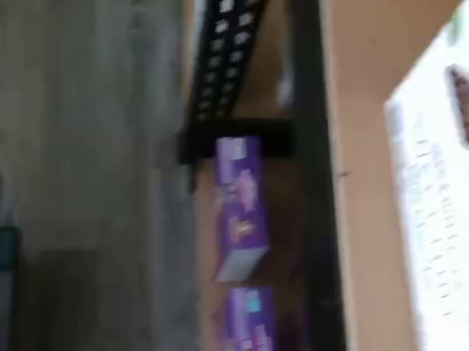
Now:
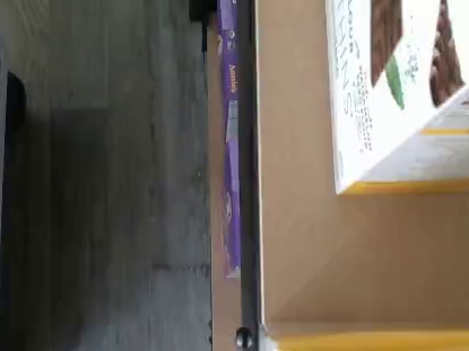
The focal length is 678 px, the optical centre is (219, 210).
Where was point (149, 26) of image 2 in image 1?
[138, 171]
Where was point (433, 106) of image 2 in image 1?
out of view
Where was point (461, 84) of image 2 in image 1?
out of view
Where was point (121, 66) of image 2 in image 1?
[111, 208]
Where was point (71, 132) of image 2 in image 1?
[60, 273]
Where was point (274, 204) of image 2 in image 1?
out of view
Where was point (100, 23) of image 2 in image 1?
[90, 167]
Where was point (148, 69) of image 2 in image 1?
[137, 211]
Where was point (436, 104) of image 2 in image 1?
out of view
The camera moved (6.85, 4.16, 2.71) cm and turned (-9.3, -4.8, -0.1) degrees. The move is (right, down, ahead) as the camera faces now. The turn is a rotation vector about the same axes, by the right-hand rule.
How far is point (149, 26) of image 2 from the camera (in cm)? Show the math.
Same point in image 1: (138, 171)
Lens distortion: small
Corrected for the turn = (138, 171) rotated by (9.3, 4.8, 0.1) degrees = (194, 59)
Shift in x = 194 - 149 = 45 px
Pixels from centre = 194 - 219 = -25 px
Depth = (focal length * move right - pixels from centre * move ahead) / shift = (678 * 6.85 - (-25) * 2.71) / 45 = (4644.3 - (-67.75)) / 45 = 4712.05 / 45 = 104.7 cm
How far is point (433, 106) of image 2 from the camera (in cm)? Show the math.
Same point in image 1: out of view, so can't triangulate
Depth ~ 15.9 cm
